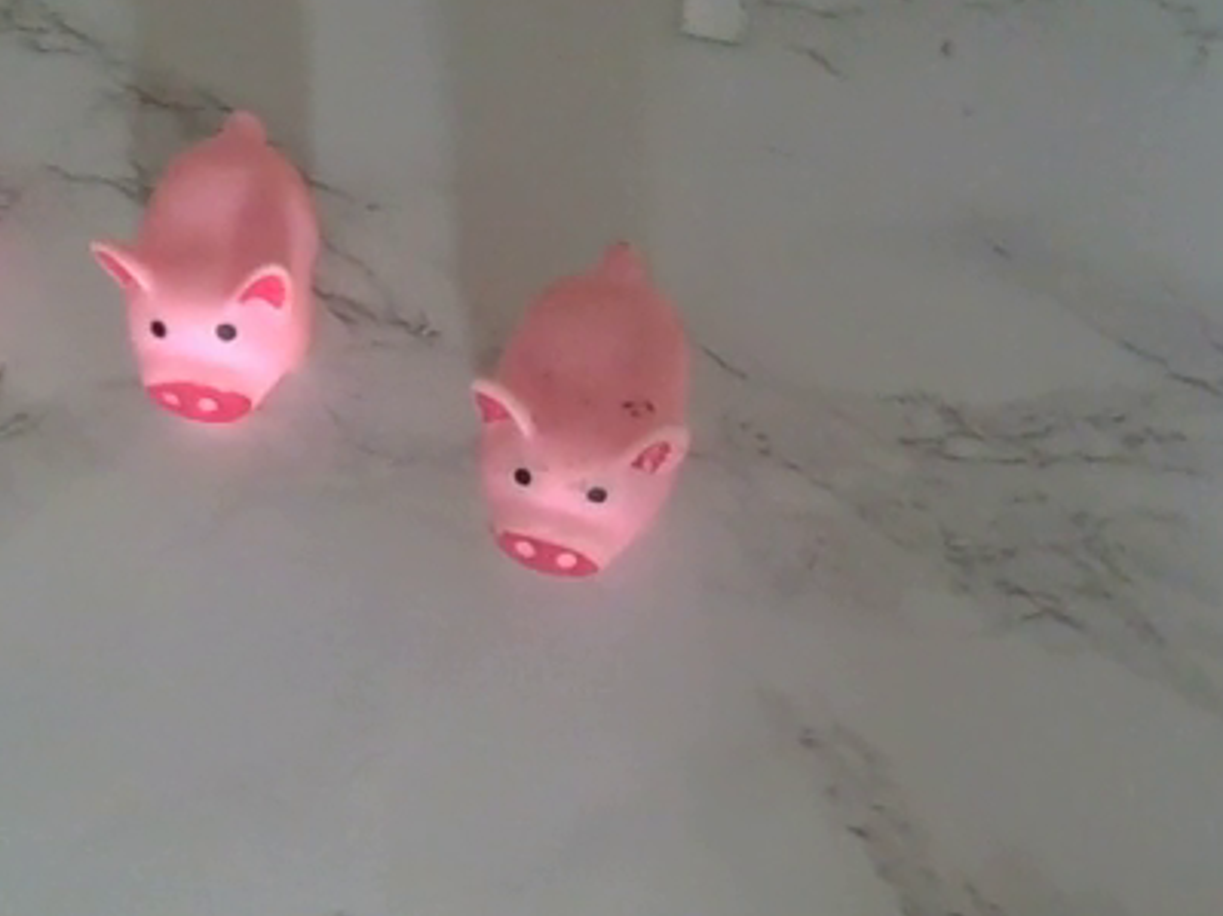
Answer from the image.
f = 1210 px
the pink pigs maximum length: 47mm.
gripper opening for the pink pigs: 32mm.
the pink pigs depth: 177mm.
